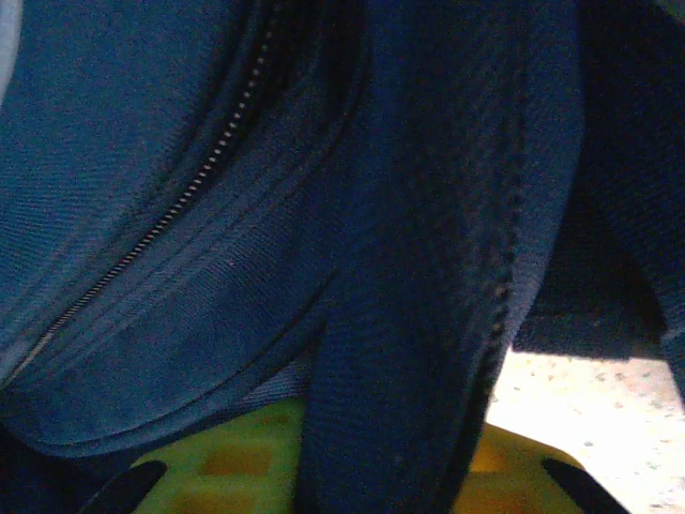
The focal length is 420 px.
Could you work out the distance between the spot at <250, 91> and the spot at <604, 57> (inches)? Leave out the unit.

2.5

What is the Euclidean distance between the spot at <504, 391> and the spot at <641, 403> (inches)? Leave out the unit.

1.4

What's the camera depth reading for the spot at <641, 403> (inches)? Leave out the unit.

4.2

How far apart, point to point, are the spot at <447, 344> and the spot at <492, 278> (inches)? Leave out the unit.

0.4

